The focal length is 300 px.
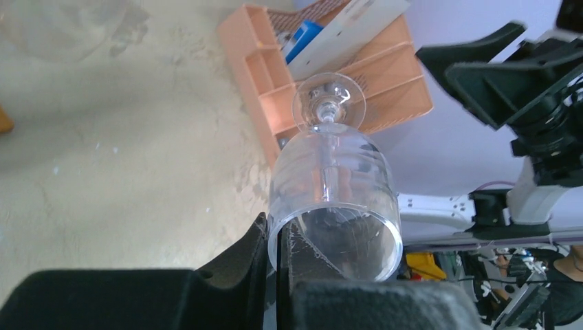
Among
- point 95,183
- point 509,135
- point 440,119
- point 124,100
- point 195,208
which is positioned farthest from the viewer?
point 440,119

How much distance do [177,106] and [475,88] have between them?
1.399 ft

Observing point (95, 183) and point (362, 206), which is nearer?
point (362, 206)

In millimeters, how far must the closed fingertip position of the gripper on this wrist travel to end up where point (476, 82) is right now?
245

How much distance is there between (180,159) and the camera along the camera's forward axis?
1.561 ft

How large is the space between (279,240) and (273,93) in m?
0.53

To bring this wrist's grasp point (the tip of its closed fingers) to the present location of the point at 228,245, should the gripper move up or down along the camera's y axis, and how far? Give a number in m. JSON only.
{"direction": "down", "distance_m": 0.109}

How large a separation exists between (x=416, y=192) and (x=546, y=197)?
43.3cm

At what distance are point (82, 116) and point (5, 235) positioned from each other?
6.25 inches

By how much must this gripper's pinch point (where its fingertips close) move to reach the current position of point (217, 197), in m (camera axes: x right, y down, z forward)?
(-0.129, 0.027, 0.366)

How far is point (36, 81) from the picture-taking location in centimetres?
35.2

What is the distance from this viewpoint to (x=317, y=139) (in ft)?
0.52

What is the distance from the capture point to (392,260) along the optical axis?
0.13m

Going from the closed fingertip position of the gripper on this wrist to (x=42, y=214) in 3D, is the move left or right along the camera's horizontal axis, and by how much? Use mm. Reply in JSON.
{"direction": "left", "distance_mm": 278}

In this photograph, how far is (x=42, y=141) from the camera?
0.34 m

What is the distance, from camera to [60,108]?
36.4cm

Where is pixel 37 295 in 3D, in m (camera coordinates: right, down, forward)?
(-0.028, 0.014, 0.032)

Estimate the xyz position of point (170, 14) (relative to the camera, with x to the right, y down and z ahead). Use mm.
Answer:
(-223, -272, 519)

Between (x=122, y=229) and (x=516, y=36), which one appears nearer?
(x=516, y=36)

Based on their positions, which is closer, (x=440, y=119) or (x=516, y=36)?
(x=516, y=36)

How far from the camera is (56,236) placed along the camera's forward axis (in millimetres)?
335

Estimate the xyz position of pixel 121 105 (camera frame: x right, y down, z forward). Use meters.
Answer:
(-0.251, -0.090, 0.421)

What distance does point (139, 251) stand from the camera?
0.40 metres

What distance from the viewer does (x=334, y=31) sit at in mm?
548

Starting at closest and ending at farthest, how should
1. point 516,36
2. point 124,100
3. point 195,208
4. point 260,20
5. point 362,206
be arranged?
point 362,206 → point 516,36 → point 124,100 → point 195,208 → point 260,20

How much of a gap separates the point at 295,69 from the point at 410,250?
643 millimetres

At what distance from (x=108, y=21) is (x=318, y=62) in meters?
0.40
